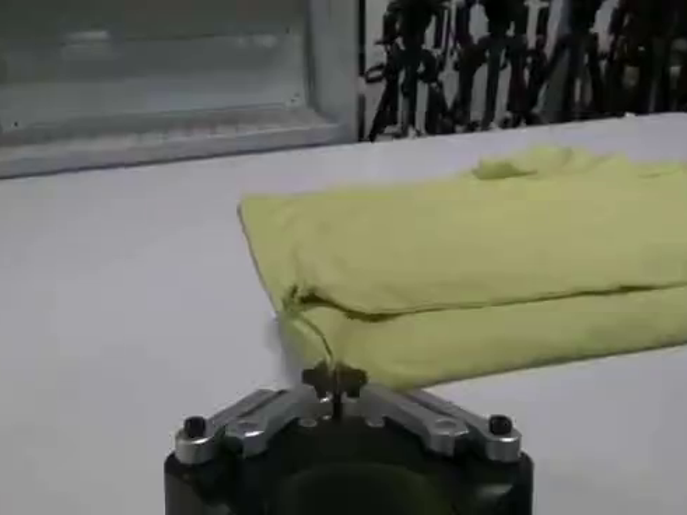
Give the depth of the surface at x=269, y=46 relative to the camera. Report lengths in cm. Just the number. 133.9
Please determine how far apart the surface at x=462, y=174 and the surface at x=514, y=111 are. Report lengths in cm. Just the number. 112.4
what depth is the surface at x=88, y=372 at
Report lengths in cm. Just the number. 24.1
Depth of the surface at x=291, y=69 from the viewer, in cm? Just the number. 138.2
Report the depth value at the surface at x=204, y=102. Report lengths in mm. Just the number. 1350
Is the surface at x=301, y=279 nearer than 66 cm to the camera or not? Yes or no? Yes.
